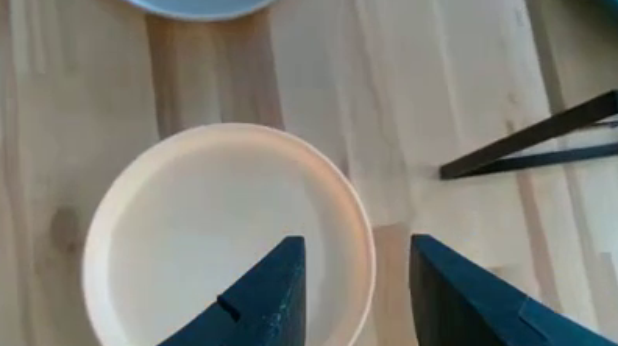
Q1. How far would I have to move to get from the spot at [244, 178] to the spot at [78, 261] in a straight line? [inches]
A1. About 4.7 inches apart.

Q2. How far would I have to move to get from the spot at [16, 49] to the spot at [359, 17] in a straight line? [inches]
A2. About 9.7 inches apart.

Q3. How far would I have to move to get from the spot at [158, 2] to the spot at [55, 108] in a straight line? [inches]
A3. About 4.1 inches apart.

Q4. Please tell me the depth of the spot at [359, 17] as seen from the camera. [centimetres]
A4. The spot at [359, 17] sits about 39.4 centimetres away.

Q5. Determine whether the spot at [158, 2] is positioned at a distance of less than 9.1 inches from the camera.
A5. No.

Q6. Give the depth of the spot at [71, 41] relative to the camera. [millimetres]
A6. Around 348 millimetres.

